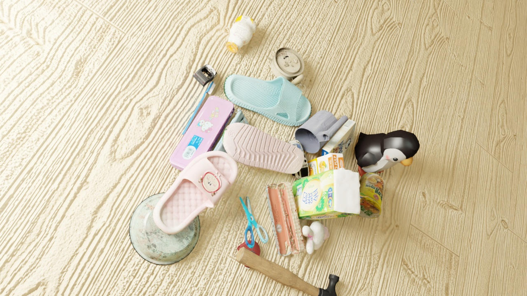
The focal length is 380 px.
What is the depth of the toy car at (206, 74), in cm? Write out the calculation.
Edge pixels: (197, 81), (213, 68)
Actual size ~ 5.1 cm
Size in pixels = sqrt((213 - 197)**2 + (81 - 68)**2) = 21 px
Distance = focal length * actual size / size in pixels = 380 * 5.1 / 21 = 92.3 cm
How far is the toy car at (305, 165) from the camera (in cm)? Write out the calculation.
Edge pixels: (295, 139), (300, 178)
Actual size ~ 10.6 cm
Size in pixels = sqrt((300 - 295)**2 + (178 - 139)**2) = 39 px
Distance = focal length * actual size / size in pixels = 380 * 10.6 / 39 = 103.3 cm
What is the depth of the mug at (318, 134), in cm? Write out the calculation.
Edge pixels: (344, 115), (309, 153)
Actual size ~ 14.3 cm
Size in pixels = sqrt((344 - 309)**2 + (153 - 115)**2) = 52 px
Distance = focal length * actual size / size in pixels = 380 * 14.3 / 52 = 104.5 cm
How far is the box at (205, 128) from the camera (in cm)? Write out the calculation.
Edge pixels: (224, 99), (180, 170)
Actual size ~ 20.2 cm
Size in pixels = sqrt((224 - 180)**2 + (170 - 99)**2) = 84 px
Distance = focal length * actual size / size in pixels = 380 * 20.2 / 84 = 91.4 cm
